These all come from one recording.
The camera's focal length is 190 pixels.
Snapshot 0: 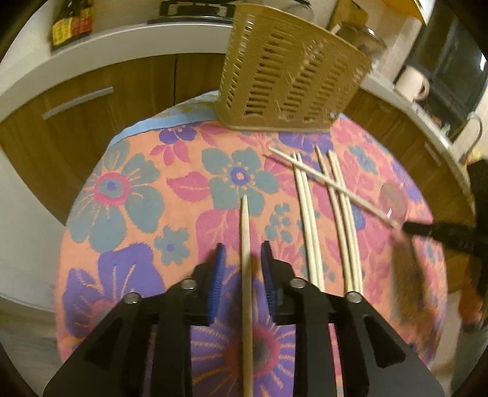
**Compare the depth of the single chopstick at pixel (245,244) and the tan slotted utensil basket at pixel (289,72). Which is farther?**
The tan slotted utensil basket

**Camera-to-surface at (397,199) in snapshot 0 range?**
23.4 cm

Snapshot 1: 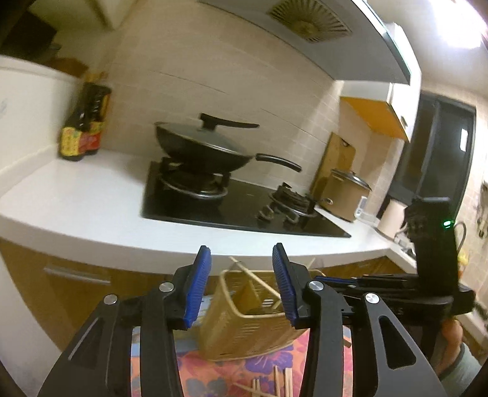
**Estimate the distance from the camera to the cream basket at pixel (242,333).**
18.5 cm

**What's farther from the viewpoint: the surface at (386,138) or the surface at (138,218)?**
The surface at (386,138)

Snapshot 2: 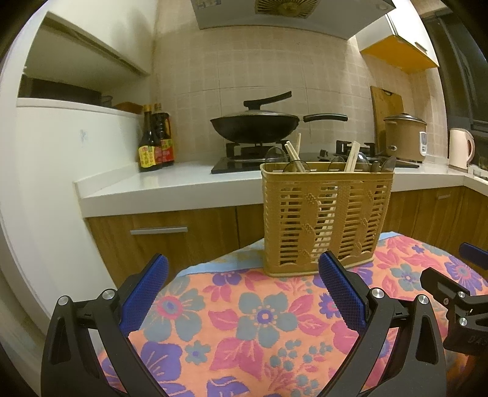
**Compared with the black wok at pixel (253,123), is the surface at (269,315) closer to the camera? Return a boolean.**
True

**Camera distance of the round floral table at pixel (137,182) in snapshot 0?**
13.9 cm

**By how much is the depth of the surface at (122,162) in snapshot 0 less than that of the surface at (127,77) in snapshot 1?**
40.6 cm

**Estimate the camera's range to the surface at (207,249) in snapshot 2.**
40.3 cm

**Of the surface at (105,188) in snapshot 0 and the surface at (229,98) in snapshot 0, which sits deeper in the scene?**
The surface at (229,98) in snapshot 0

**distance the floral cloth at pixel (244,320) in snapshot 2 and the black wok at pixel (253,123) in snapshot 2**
48.9 cm

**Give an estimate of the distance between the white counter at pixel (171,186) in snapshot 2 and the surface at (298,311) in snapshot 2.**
30.0 cm

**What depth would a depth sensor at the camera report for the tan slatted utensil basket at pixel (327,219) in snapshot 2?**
21.3 cm

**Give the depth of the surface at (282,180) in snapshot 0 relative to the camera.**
18.2 cm

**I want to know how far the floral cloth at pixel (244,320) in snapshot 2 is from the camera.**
17.9 cm

